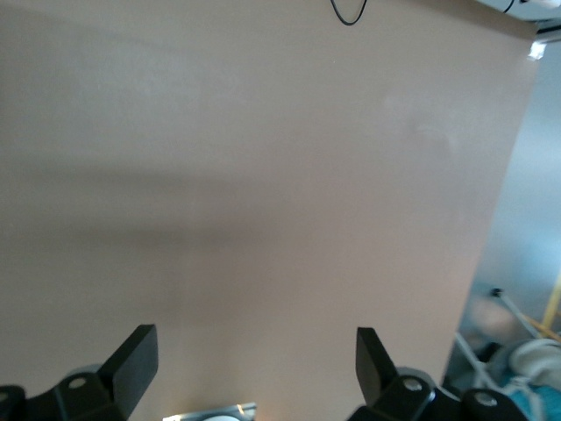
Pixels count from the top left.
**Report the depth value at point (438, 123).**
73.7 cm.

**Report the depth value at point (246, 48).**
56.2 cm.

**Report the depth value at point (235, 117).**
58.4 cm.

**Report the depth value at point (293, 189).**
65.7 cm.

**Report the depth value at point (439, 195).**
79.0 cm.

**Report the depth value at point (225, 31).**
54.4 cm.

